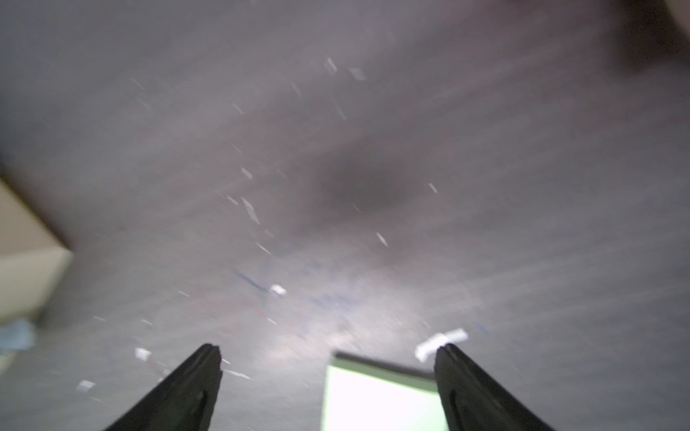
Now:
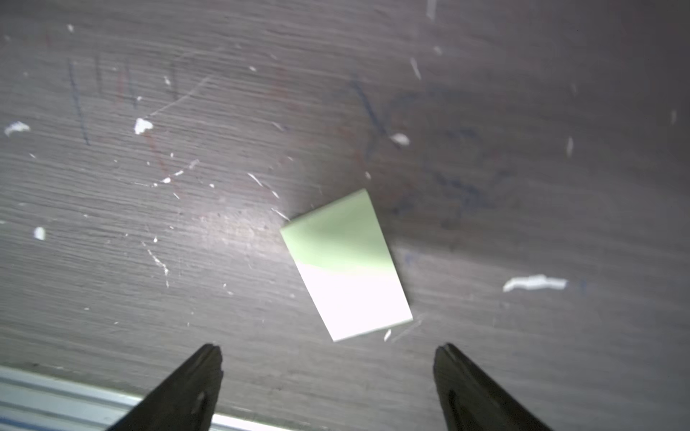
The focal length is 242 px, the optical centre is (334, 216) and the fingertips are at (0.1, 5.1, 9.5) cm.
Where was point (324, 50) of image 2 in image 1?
[210, 263]
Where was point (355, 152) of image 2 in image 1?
[258, 312]
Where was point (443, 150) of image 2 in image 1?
[306, 283]
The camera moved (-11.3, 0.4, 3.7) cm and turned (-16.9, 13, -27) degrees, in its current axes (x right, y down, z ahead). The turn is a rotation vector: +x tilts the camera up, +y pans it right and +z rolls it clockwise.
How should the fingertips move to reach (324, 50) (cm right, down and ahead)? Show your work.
Same point in image 1: (210, 263)
Lens distortion: small
Without the rotation = (210, 263) rotated by (16.9, -13, 27) degrees = (136, 107)
Parallax in x = 136 - 324 = -188 px
Pixels from centre = 136 - 334 = -198 px
Depth = (focal length × move right - pixels from centre × move ahead) / parallax = (242 × (-11.3) - (-198) × 3.7) / (-188) = (-2734.6 - (-732.6)) / (-188) = -2002 / (-188) = 10.6 cm
Right of the camera ≈ -0.4 cm
Down from the camera ≈ -6.8 cm
From the fingertips = (right, down, depth) - fingertips = (-0.4, -6.8, 10.6) - (0.1, 5.1, 9.5) = (-0.5, -11.9, 1.1) cm
Between the fingers? no
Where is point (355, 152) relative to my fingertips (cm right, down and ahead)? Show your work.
Same point in image 1: (258, 312)
Lens distortion: small
Without the rotation = (258, 312) rotated by (16.9, -13, 27) degrees = (177, 185)
Parallax in x = 177 - 355 = -178 px
Pixels from centre = 177 - 334 = -157 px
Depth = (focal length × move right - pixels from centre × move ahead) / parallax = (242 × (-11.3) - (-157) × 3.7) / (-178) = (-2734.6 - (-580.9)) / (-178) = -2153.7 / (-178) = 12.1 cm
Right of the camera ≈ 1.0 cm
Down from the camera ≈ -3.0 cm
From the fingertips = (right, down, depth) - fingertips = (1.0, -3.0, 12.1) - (0.1, 5.1, 9.5) = (0.9, -8.1, 2.6) cm
Between the fingers? no
